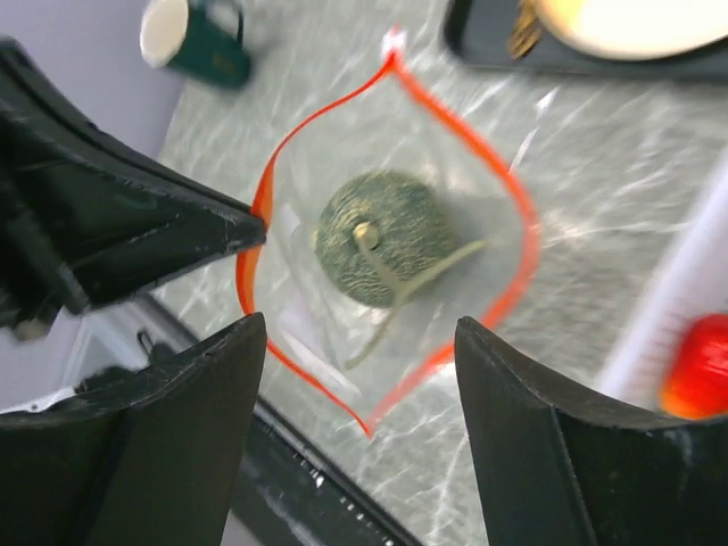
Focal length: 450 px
Question: Tell me the distance between the camera and the surface at x=696, y=275.
Answer: 26.0 centimeters

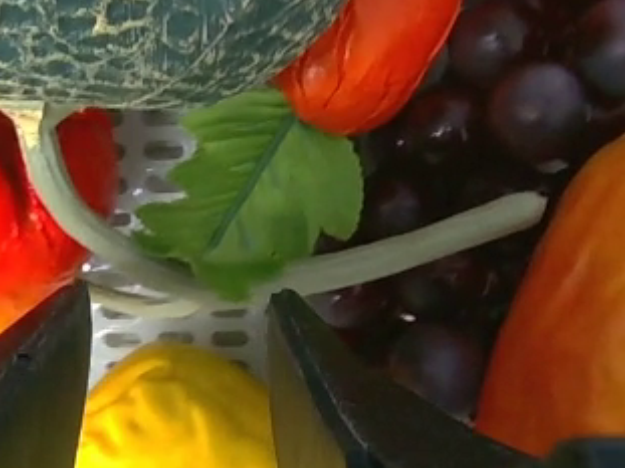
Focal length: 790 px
Question: Tell me the distance between the camera and the surface at x=167, y=430.
Answer: 17.8 centimeters

